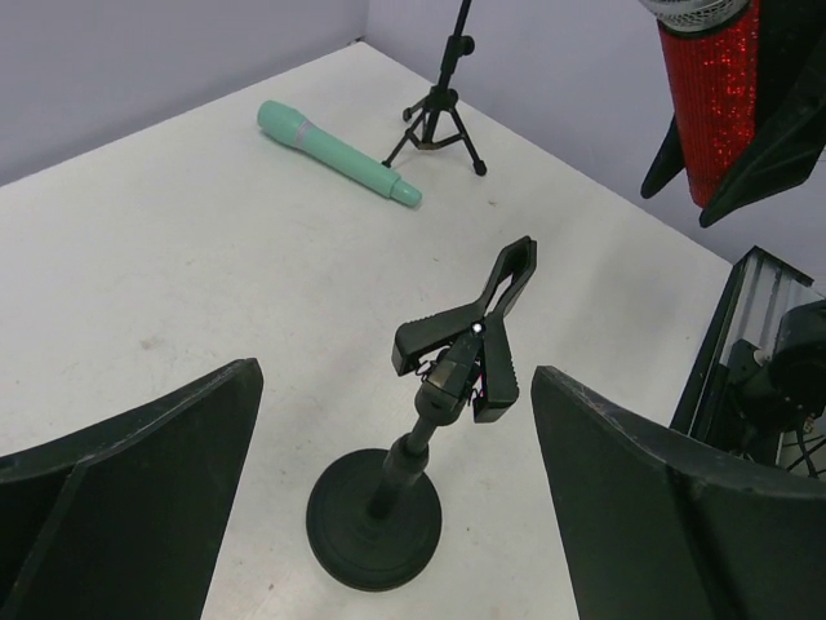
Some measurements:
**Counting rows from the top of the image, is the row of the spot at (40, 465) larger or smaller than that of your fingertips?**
The row number is larger for the spot at (40, 465).

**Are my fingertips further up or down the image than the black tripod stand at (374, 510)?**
In the image, the fingertips appear further up.

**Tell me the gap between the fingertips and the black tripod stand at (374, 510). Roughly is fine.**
28cm away.

